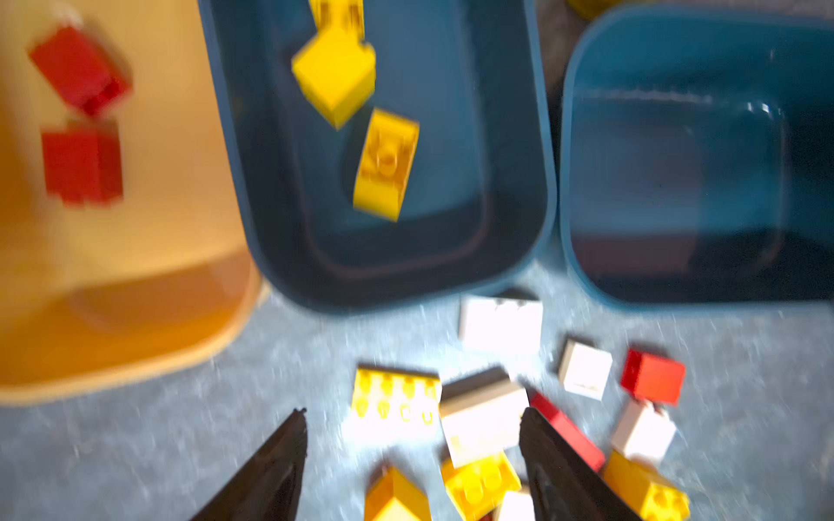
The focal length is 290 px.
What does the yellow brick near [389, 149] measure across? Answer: 3.3 centimetres
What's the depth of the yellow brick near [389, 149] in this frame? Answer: 19.2 centimetres
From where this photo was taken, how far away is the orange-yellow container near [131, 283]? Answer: 20.0 centimetres
